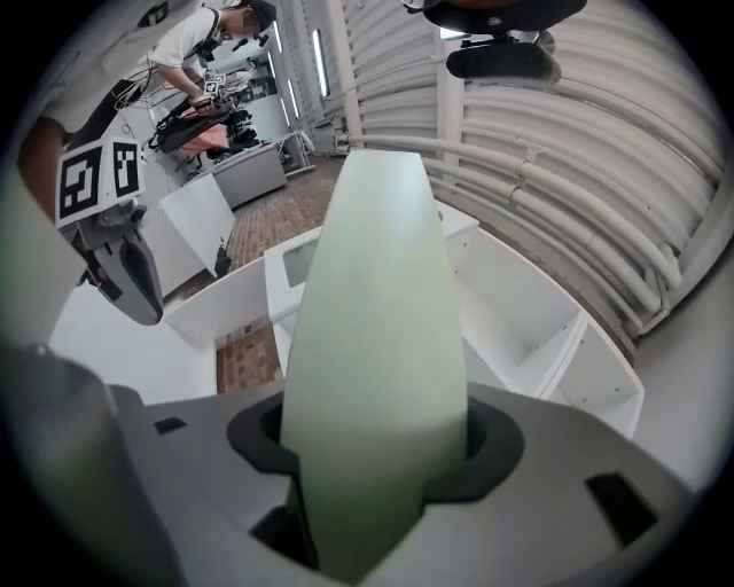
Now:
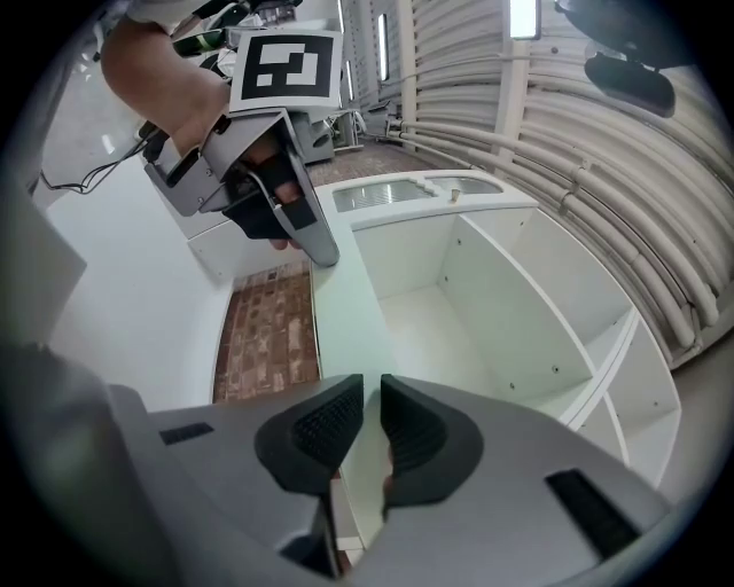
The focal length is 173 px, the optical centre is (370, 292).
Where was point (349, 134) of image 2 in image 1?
[299, 156]
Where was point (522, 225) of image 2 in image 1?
[466, 246]
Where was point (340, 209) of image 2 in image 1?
[293, 280]
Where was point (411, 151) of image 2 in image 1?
hidden
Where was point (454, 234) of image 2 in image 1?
hidden
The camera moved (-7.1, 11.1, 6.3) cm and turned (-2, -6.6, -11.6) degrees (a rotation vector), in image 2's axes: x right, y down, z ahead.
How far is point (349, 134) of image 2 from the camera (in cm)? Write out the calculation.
In image 1: (299, 156)
Lens distortion: too large to triangulate
Depth by eye ≈ 232.0 cm
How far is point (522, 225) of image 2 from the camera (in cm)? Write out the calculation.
In image 1: (466, 246)
Lens distortion: too large to triangulate
Depth by eye ≈ 43.4 cm
